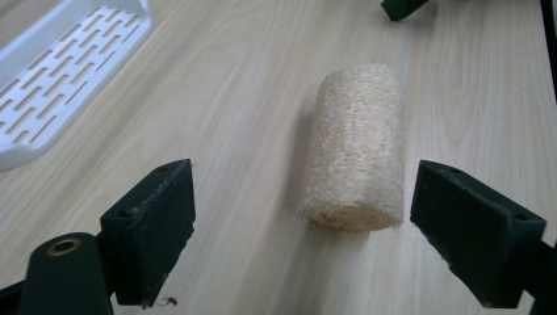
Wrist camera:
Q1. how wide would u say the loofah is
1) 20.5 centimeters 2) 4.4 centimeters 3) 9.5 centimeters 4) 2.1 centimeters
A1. 2

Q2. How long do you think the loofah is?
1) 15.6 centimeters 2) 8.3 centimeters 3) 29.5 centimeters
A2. 2

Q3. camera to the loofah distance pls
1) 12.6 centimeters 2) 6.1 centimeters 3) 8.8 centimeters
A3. 1

